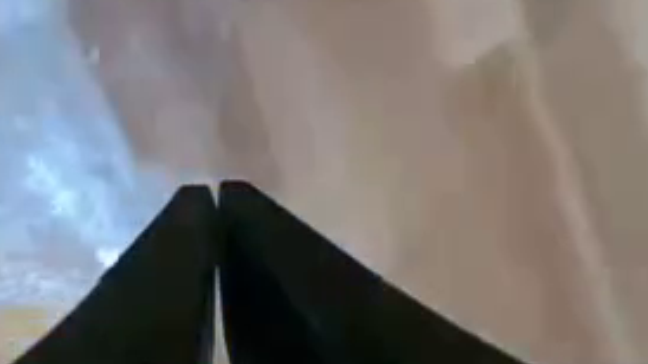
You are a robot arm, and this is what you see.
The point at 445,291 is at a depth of 0.296 m.
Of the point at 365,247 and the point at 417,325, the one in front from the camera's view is the point at 417,325.
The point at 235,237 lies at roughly 0.089 m from the camera.
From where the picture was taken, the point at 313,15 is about 0.246 m away.
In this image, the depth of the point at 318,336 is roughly 0.068 m.
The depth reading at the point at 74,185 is 0.220 m.
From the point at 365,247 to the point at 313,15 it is 0.082 m.
